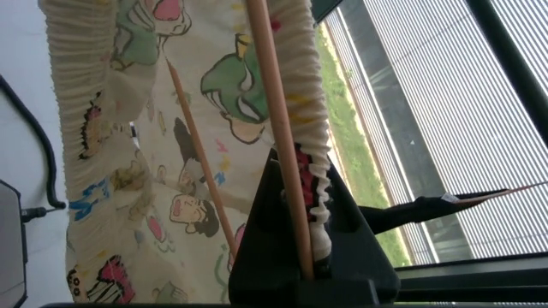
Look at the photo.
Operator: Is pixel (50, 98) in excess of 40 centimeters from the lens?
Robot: Yep.
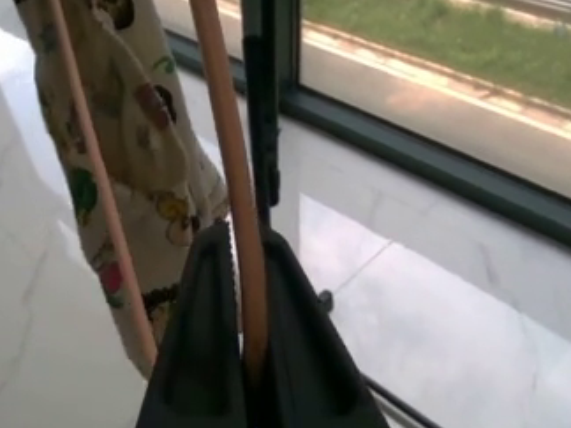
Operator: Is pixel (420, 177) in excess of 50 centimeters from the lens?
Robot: Yep.
